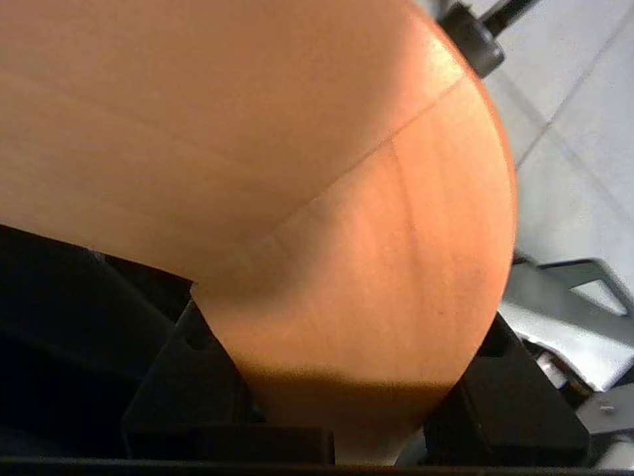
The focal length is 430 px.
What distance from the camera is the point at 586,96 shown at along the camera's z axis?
2.290ft

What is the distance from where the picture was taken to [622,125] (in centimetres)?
71.4

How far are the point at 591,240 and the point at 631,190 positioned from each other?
0.327ft

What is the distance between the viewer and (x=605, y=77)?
2.272 ft

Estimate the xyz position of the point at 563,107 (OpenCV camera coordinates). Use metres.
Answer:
(0.385, -0.205, 0.700)

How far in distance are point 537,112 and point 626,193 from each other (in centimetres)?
20.9

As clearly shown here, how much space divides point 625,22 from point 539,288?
0.45 m

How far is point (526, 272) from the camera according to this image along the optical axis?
52.2 cm

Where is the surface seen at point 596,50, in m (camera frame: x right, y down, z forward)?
(0.426, -0.286, 0.685)

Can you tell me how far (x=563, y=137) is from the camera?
0.71m

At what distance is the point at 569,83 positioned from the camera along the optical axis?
0.70m

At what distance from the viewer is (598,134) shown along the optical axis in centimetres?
71.5

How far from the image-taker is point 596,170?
73.0 centimetres

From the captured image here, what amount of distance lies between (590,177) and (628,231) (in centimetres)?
12.6

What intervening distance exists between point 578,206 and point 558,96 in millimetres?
184

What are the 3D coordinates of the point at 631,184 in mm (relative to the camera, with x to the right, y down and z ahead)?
(520, -88, 742)

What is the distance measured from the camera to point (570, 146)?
2.351ft
